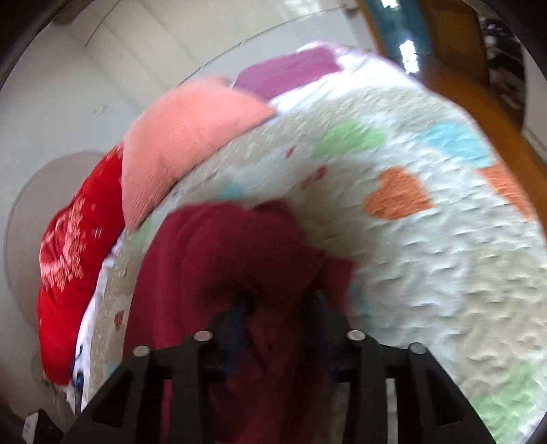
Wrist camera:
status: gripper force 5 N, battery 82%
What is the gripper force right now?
5 N
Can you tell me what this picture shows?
A gripper's dark fingers reach toward a crumpled maroon cloth on a bed with a pale, colourfully patterned cover and a few cushions.
Could you figure out which of the purple cloth at <291, 68> and point <238, 193> is farther away?
the purple cloth at <291, 68>
So how far away from us is point <283, 107> in this picture? Roughly is fine. Say it as you would aloud.
thirty-six centimetres
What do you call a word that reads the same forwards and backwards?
It is called a palindrome.
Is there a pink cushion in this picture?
Yes, there is a pink cushion near the top left.
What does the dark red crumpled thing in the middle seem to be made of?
Soft fabric
